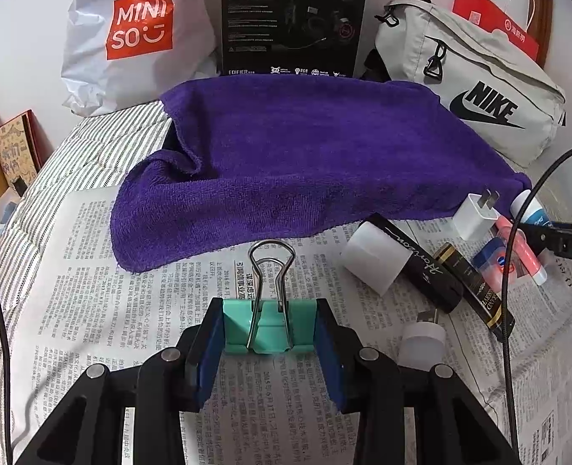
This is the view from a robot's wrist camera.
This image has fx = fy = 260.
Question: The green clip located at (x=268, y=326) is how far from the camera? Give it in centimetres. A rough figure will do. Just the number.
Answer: 11

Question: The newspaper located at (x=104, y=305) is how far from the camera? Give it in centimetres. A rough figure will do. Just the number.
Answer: 11

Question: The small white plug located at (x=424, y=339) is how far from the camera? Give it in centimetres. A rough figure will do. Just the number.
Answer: 10

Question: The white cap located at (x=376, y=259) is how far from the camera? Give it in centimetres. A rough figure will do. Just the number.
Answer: 12

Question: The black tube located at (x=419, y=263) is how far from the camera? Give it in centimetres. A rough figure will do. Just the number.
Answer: 14

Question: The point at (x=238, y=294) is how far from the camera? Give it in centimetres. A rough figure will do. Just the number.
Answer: 13

